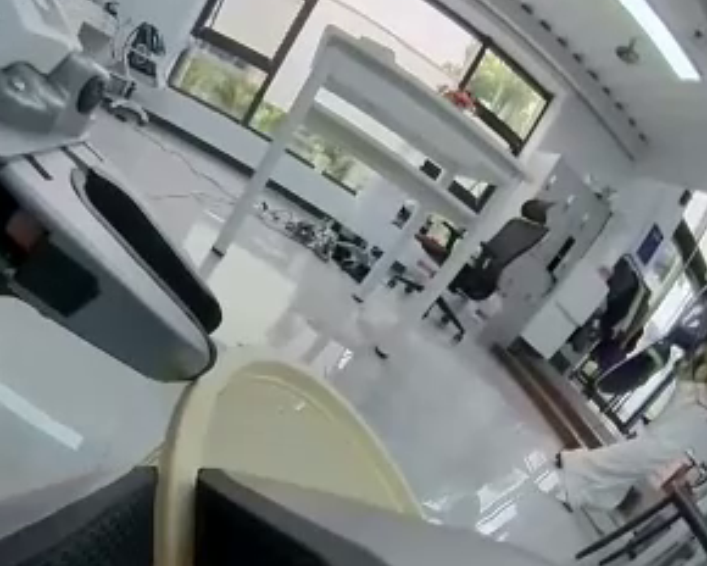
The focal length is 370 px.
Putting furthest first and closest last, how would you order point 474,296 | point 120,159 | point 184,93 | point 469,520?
point 184,93
point 474,296
point 120,159
point 469,520

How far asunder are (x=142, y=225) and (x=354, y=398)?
899 mm

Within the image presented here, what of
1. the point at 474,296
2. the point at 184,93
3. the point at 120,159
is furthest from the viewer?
the point at 184,93

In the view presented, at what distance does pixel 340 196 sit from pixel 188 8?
8.010 ft

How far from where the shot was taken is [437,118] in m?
1.168

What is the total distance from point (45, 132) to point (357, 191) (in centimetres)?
411.5

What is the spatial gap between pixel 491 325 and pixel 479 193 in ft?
4.656

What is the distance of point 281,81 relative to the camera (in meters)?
3.578

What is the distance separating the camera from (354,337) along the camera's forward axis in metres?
1.402

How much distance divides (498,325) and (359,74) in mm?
3471

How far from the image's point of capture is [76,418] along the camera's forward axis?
355 millimetres

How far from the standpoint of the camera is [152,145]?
6.935 feet

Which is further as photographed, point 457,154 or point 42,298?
point 457,154

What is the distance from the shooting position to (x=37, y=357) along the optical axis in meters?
0.369

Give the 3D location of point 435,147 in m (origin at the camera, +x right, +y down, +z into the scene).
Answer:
(0.336, -0.513, 1.502)

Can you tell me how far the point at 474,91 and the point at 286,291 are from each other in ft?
12.172

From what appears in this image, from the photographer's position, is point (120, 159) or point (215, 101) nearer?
point (120, 159)

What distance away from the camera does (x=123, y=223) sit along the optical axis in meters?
0.140

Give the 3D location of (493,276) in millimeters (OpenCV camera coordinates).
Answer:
(1003, -44, 2839)

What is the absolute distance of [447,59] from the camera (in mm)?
3841

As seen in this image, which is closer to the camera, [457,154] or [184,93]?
[457,154]

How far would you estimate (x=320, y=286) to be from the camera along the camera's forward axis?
1.679 meters

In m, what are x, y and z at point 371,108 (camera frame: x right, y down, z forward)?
(0.106, -0.676, 1.467)
